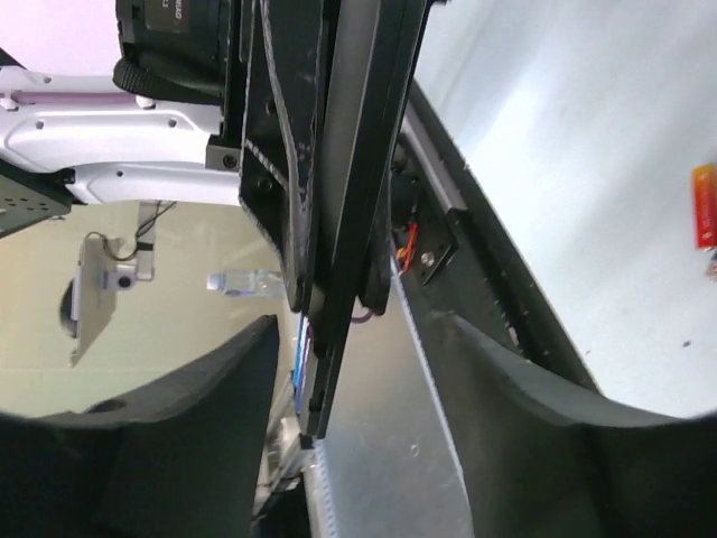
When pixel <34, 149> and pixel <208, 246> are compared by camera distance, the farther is pixel <208, 246>.
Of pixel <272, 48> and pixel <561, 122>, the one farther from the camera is pixel <561, 122>.
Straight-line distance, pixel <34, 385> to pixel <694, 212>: 1.568 meters.
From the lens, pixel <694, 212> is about 0.232 meters away.
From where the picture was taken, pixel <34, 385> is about 1.256 meters away.
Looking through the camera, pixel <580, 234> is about 0.298 meters away.
